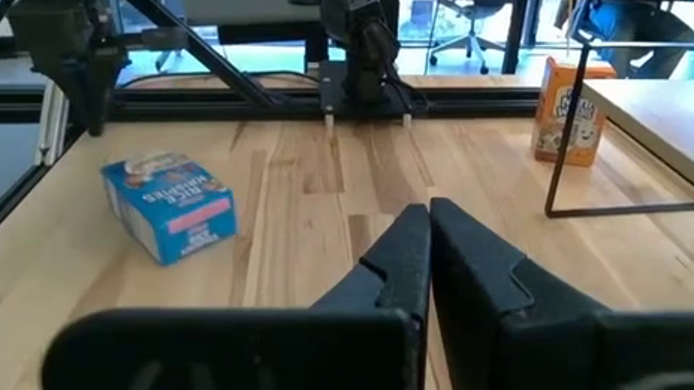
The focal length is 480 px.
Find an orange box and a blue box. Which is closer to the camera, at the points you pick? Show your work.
Orange box: pixel (561, 72), depth ≈ 55.7 cm
Blue box: pixel (172, 202), depth ≈ 39.5 cm
Compare the depths: 39.5 < 55.7
Closer to the camera: blue box
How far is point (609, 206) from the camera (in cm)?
52.0
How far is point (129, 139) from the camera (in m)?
0.595
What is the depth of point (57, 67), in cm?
41.3
